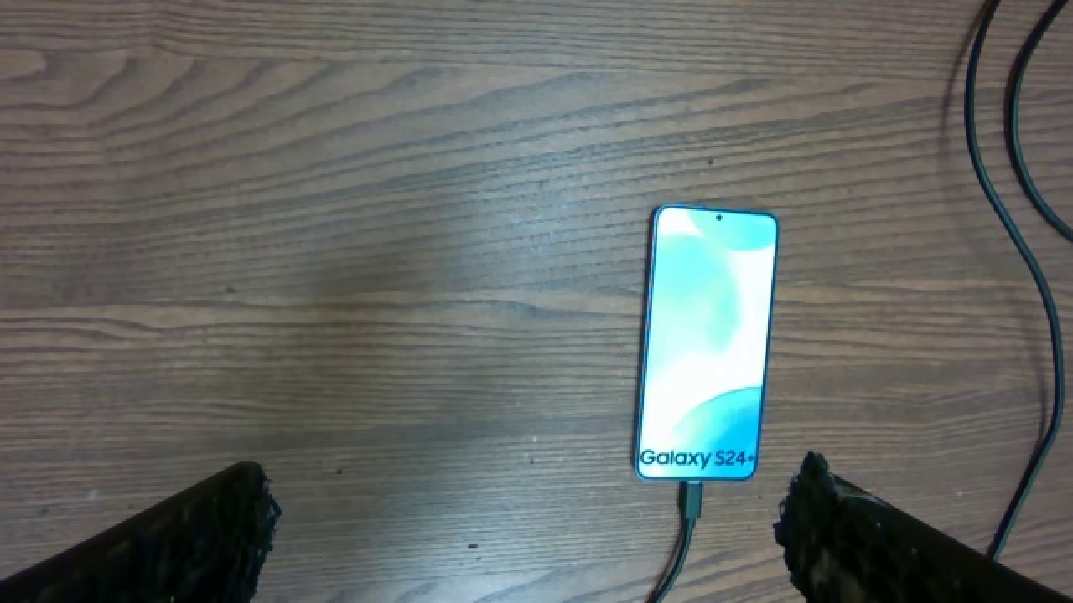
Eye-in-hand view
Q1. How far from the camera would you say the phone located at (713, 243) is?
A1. Its depth is about 0.307 meters.

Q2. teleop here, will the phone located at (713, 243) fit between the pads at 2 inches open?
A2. no

